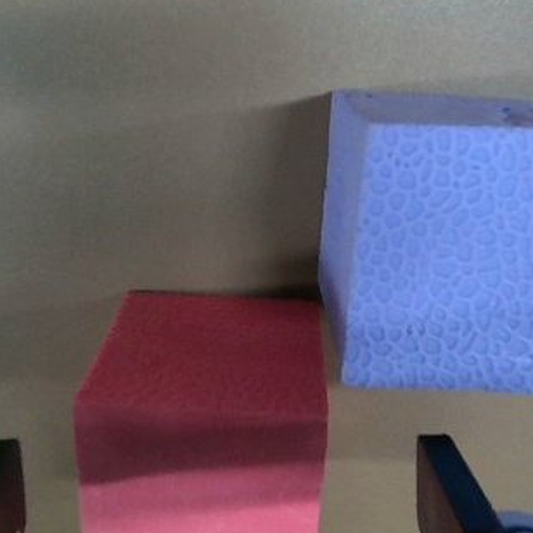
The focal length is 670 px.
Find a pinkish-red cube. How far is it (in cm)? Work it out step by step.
Pixel: (205, 468)
Endpoints: (75, 445), (324, 458)
Apparent size = √((324 - 75)² + (458 - 445)²) = 249 px
Physical size ≈ 5.7 cm
Depth = focal length × physical size / apparent size = 670 × 5.7 / 249 = 15.3 cm
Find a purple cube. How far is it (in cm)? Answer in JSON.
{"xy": [487, 244], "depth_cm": 13.7}
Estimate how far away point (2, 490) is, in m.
0.138
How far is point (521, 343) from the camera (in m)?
0.142
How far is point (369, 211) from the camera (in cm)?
13.5
